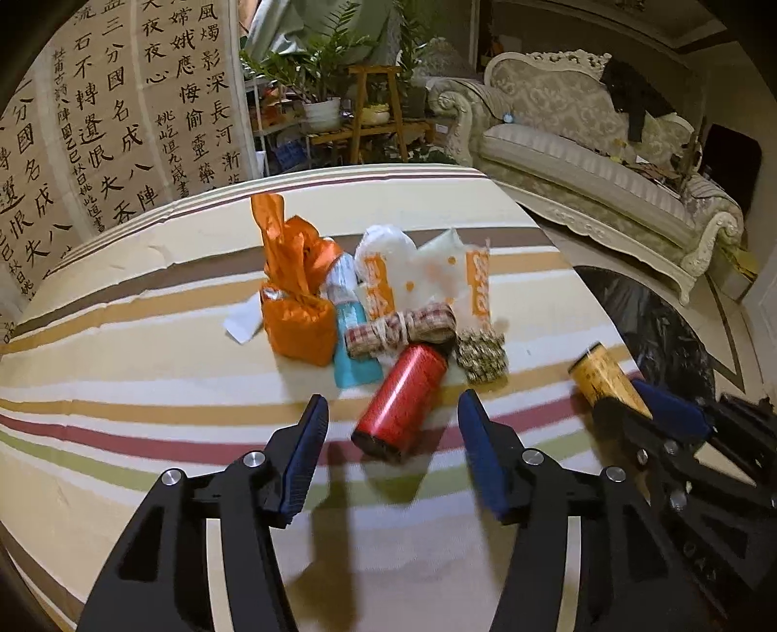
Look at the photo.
[INFO] width (the red bottle at 389,424): 23 mm
[INFO] farther one between the red bottle at 389,424 and the orange bag at 300,321: the orange bag
[INFO] longest extent of the red bottle at 389,424: 55 mm
[INFO] the red bottle at 389,424–the orange bag at 300,321 distance: 61 mm
